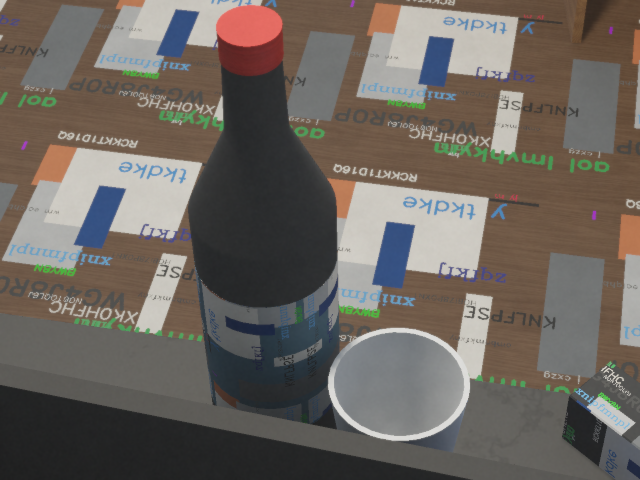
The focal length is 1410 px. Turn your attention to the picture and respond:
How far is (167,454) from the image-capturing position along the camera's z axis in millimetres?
736

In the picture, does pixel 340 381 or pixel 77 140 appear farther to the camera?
pixel 77 140

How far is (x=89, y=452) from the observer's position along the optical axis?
754 mm

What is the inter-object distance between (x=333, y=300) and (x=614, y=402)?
0.181 metres

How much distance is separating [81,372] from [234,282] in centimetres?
21.3

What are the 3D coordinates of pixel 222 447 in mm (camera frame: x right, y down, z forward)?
(-50, 105, 718)

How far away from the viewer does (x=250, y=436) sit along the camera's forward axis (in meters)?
0.704

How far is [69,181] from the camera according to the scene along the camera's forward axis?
194.6 centimetres

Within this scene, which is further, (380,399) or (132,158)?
(132,158)

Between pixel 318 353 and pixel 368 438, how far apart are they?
0.079 m

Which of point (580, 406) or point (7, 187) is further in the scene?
point (7, 187)

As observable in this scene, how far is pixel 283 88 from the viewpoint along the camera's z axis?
65.9 centimetres

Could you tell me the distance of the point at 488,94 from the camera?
2052mm

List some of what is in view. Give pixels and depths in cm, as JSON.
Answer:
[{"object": "cup", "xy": [400, 388], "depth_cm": 80.0}]

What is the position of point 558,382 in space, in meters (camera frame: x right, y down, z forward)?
(0.285, 0.170, 1.690)

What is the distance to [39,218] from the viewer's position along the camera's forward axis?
1.898 m

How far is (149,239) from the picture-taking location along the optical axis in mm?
1867

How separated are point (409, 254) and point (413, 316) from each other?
0.347ft
